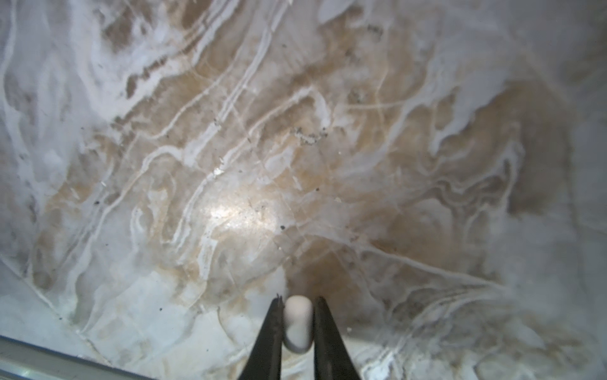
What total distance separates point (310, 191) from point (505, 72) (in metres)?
0.07

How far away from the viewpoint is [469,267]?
8.5 cm

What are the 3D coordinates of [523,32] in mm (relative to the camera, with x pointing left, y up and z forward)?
(-70, 45, 66)

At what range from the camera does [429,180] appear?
8.0cm

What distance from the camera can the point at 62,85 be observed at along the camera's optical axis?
95 mm

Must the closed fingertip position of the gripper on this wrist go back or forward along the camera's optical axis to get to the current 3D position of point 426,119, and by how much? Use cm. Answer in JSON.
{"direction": "back", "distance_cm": 1.9}

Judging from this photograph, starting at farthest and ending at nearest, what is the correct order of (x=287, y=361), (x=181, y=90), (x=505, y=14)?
(x=287, y=361) > (x=181, y=90) > (x=505, y=14)

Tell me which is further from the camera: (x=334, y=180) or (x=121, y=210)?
(x=121, y=210)

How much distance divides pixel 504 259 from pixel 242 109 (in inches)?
4.57

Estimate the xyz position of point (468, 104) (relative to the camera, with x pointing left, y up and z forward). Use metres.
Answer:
(-0.058, 0.027, 0.072)

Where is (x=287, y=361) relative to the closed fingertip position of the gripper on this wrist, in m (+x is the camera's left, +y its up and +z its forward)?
(0.004, -0.034, 0.017)

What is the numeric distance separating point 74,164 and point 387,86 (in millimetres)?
146

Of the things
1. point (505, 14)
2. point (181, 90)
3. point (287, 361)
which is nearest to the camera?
point (505, 14)

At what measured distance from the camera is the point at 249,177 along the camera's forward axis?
0.09 metres

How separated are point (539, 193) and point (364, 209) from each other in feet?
0.20

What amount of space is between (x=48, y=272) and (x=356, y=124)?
0.19m

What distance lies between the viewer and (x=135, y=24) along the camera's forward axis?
0.275 ft

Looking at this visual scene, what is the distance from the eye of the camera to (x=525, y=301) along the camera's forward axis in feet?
0.28

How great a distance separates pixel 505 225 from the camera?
0.08m

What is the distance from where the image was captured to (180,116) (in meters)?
0.09

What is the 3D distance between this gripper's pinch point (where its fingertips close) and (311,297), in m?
0.01

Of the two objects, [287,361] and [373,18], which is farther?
[287,361]

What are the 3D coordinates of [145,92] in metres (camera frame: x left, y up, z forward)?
(0.064, 0.038, 0.090)

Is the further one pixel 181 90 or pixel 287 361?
pixel 287 361

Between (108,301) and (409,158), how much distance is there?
0.17 metres

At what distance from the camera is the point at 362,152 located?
82 mm

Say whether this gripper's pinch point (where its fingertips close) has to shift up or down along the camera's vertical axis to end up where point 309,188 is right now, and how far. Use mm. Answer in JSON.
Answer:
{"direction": "up", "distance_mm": 50}
